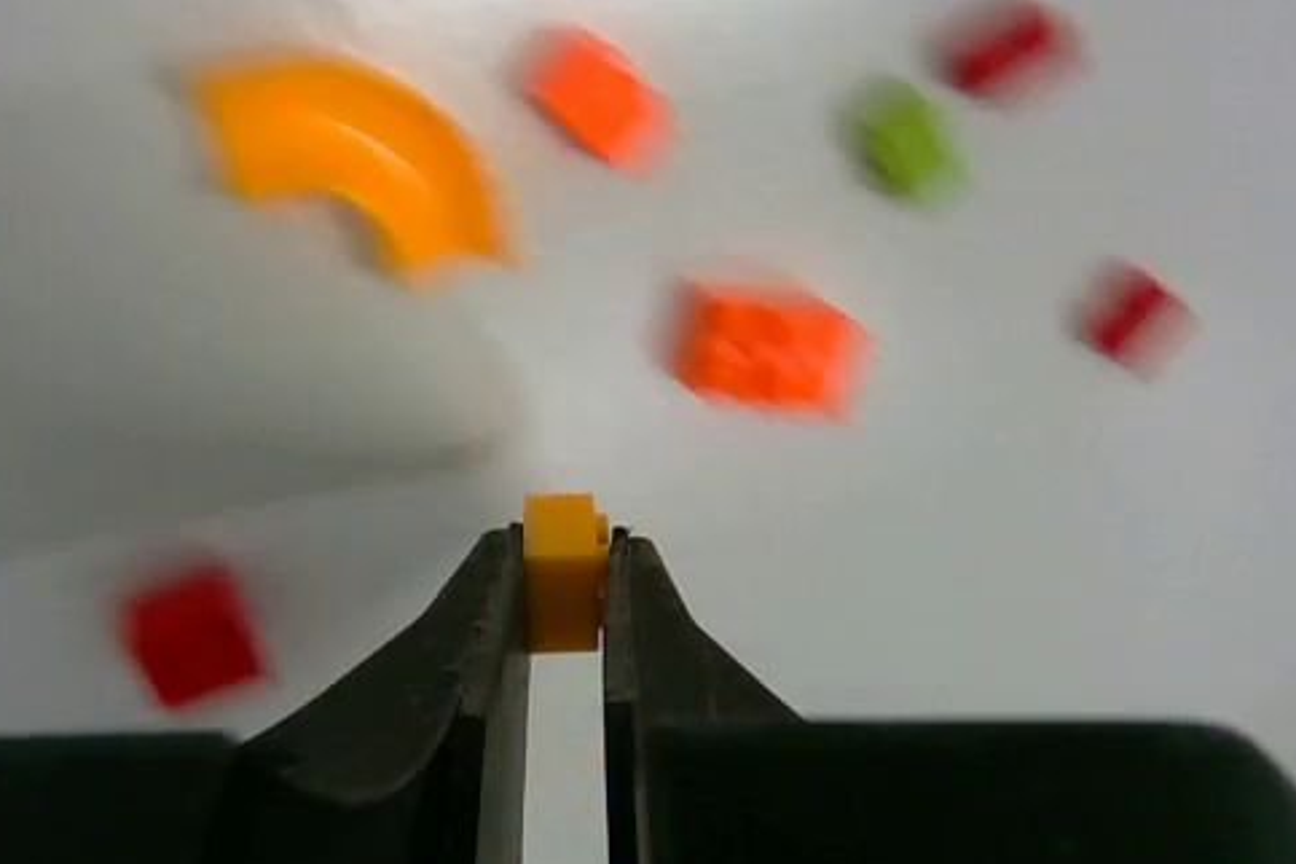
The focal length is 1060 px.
Would it be wrong to deny that the yellow-orange curved lego near (307, 124) is to the right of the small orange plastic brick near (564, 527), from the camera's perspective? No.
Which sits closer to the frame's left border: the small orange plastic brick near (564, 527) or the bright green brick near (905, 143)? The small orange plastic brick.
As the camera sees it, on which side, right or left, is the yellow-orange curved lego near (307, 124) free to be touched without a sideways swipe also catching the bright green brick near (905, 143)? Left.
